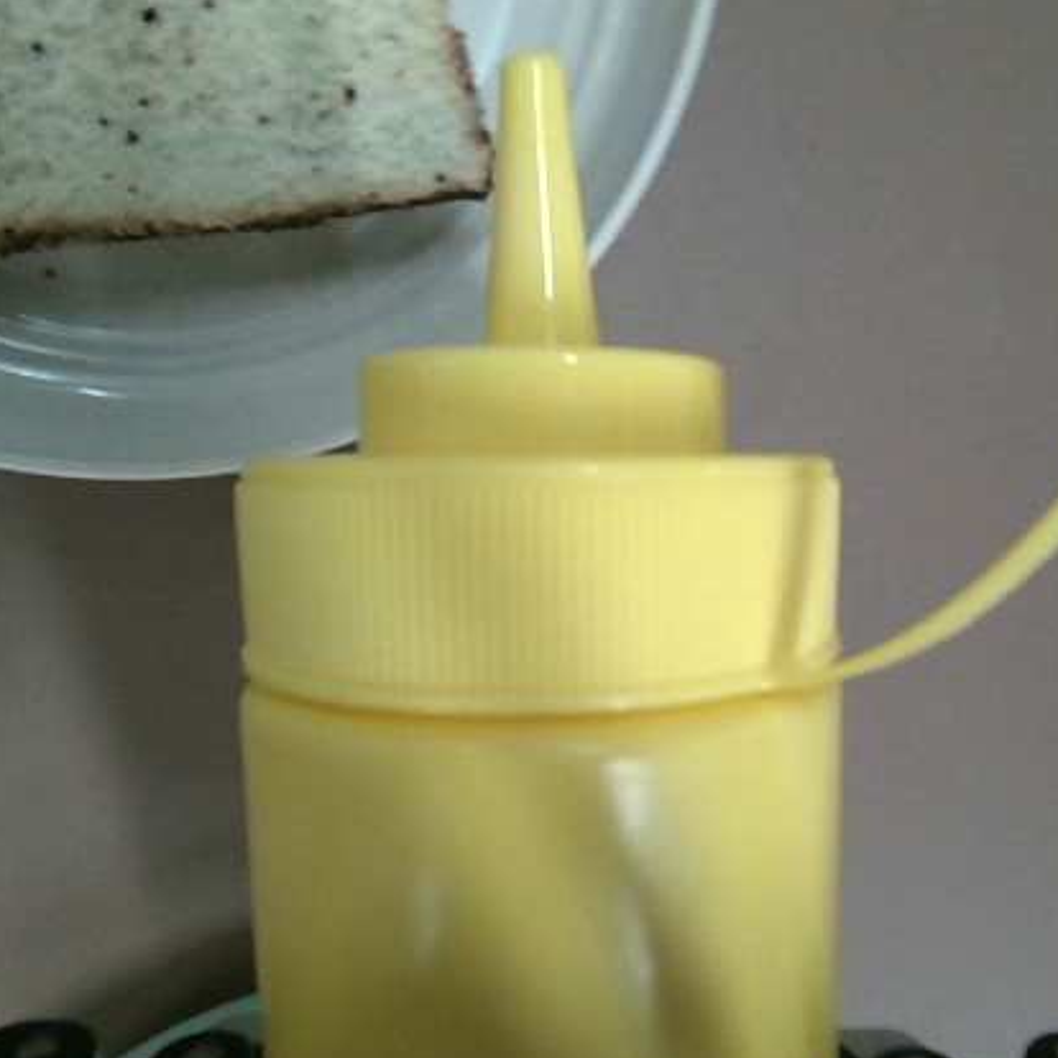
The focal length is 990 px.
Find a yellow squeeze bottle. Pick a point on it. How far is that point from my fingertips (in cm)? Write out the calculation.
Where the fingertips would meet: at (580, 965), depth ≈ 16.4 cm
Yellow squeeze bottle: at (545, 765), depth ≈ 7.9 cm
Forward = object depth − fingertip depth = 7.9 − 16.4 = -8.5 cm
Right of the fingertips ≈ 0.3 cm
Down from the fingertips ≈ -4.7 cm
Total distance = √(forward² + right² + down²) = √((-8.5)² + 0.3² + (-4.7)²) = 9.7 cm
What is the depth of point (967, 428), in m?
0.265
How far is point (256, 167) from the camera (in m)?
0.168
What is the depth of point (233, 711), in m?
0.228
